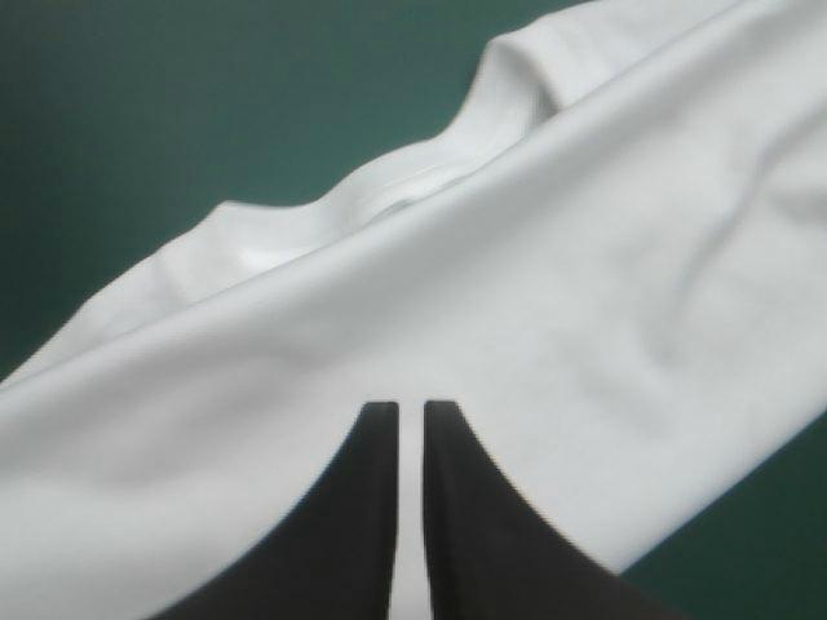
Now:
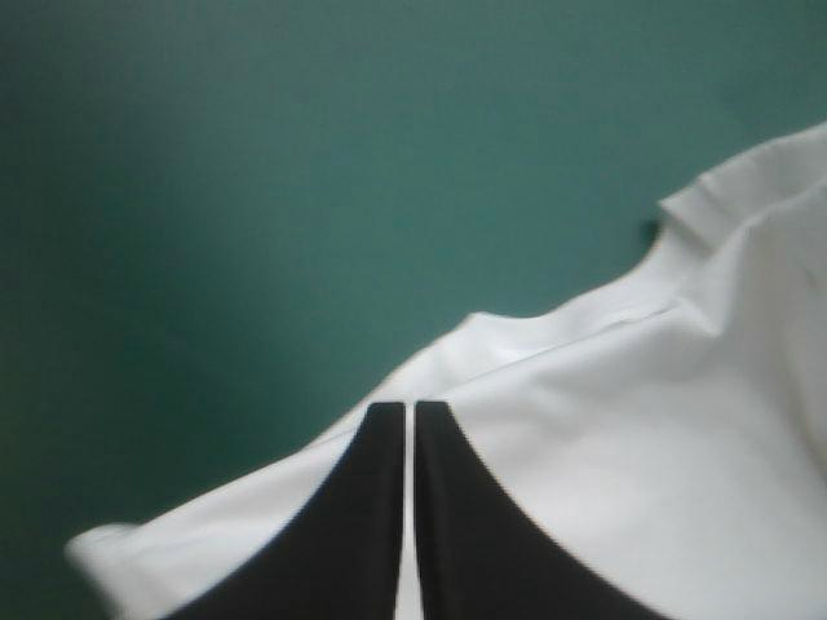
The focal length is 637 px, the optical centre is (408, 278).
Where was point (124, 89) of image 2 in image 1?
out of view
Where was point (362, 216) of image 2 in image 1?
[45, 79]
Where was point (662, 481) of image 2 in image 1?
[465, 396]
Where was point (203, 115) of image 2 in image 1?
out of view
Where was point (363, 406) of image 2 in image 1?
[58, 347]
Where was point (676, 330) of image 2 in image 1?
[473, 207]
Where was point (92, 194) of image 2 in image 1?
out of view
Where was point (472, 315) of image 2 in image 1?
[211, 210]
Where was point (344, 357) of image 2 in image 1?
[29, 282]
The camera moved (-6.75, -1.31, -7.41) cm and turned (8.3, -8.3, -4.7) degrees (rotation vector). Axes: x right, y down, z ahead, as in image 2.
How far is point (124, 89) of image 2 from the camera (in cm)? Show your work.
In image 1: out of view, so can't triangulate
Depth by eye ≈ 35.4 cm
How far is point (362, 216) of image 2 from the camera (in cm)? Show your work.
In image 1: (45, 79)
Lens distortion: small
With the camera's turn undone = (45, 79) rotated by (-8.3, 8.3, 4.7) degrees = (180, 164)
Parallax in x = 180 − 362 = -182 px
Pixels from centre = 180 − 408 = -228 px
Depth = (focal length × move right − pixels from centre × move ahead) ÷ parallax = (637 × (-6.75) − (-228) × (-7.41)) ÷ (-182) = (-4299.75 − 1689.48) ÷ (-182) = -5989.23 ÷ (-182) = 32.9 cm
